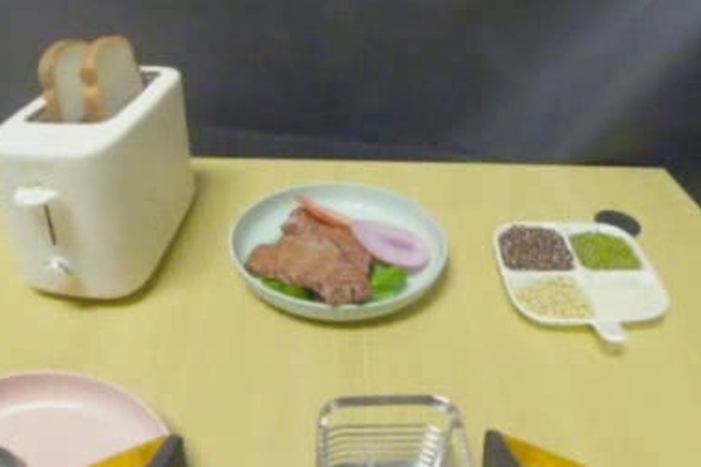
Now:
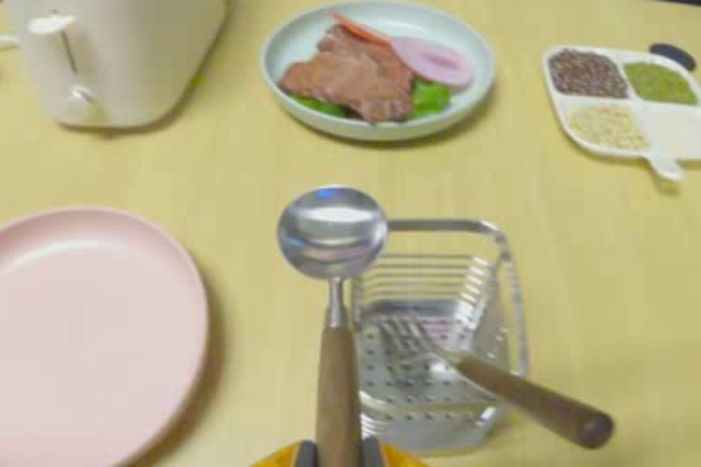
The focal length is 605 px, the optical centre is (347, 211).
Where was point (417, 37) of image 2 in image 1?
[376, 220]
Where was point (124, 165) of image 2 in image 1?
[98, 334]
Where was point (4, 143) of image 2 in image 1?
out of view
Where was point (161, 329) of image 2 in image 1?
out of view
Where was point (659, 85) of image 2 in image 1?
[604, 254]
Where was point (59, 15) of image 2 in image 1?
[43, 188]
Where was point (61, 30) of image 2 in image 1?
[44, 203]
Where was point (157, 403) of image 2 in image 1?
out of view
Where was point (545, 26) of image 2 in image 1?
[496, 204]
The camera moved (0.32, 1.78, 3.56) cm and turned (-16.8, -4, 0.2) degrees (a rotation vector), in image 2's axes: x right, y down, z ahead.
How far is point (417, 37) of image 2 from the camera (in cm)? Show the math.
In image 1: (376, 220)
Lens distortion: too large to triangulate
Depth ≈ 58.2 cm
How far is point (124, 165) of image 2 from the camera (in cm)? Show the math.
In image 1: (98, 334)
Lens distortion: too large to triangulate
Depth ≈ 48.1 cm
